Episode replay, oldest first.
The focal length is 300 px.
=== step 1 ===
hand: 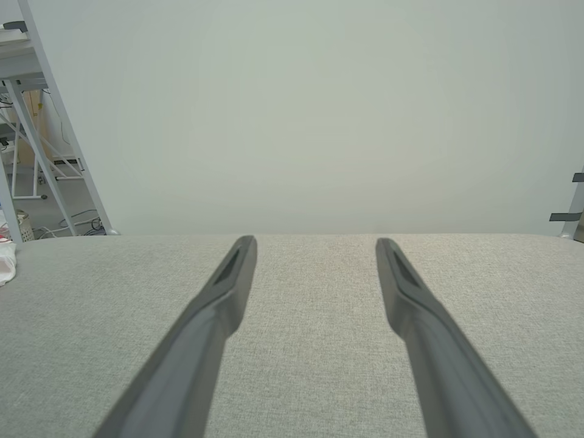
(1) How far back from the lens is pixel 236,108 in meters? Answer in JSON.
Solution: {"result_m": 0.658}
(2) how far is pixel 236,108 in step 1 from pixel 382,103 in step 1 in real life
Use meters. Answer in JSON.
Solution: {"result_m": 0.311}
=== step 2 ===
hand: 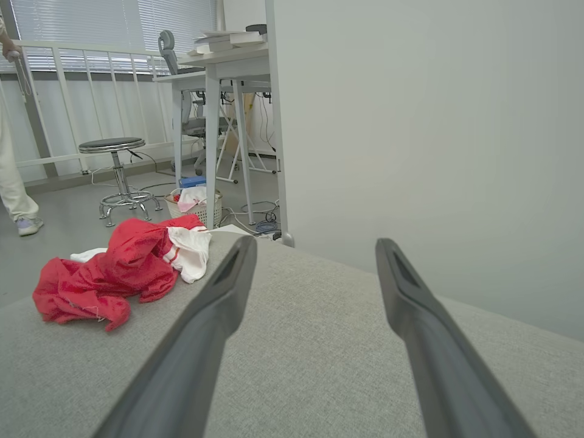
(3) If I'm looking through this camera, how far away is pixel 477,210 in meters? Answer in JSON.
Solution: {"result_m": 0.510}
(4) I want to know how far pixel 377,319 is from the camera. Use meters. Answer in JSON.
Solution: {"result_m": 0.326}
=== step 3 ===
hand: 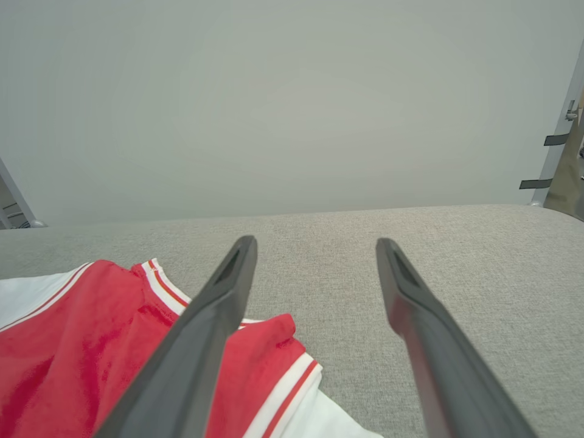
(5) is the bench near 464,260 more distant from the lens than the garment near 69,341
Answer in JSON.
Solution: {"result": true}
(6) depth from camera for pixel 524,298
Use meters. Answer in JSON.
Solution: {"result_m": 0.241}
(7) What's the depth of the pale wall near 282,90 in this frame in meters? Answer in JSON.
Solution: {"result_m": 0.546}
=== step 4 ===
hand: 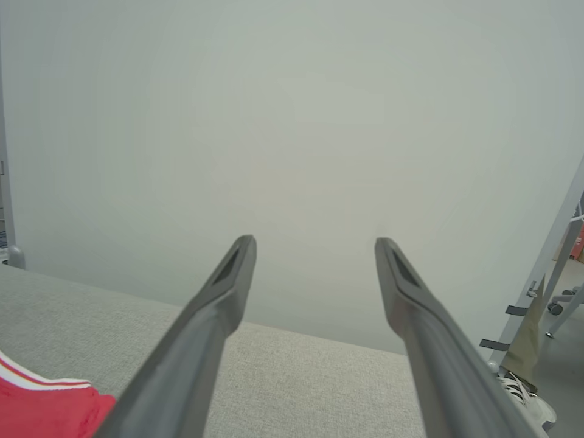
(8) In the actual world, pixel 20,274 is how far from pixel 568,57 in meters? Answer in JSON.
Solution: {"result_m": 0.968}
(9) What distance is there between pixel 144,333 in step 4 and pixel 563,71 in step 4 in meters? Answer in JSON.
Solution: {"result_m": 0.774}
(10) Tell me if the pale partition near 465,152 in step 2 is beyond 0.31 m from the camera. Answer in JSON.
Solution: {"result": true}
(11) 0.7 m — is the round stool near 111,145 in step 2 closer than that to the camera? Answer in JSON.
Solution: {"result": false}
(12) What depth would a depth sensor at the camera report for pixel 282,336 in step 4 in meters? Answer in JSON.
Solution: {"result_m": 0.445}
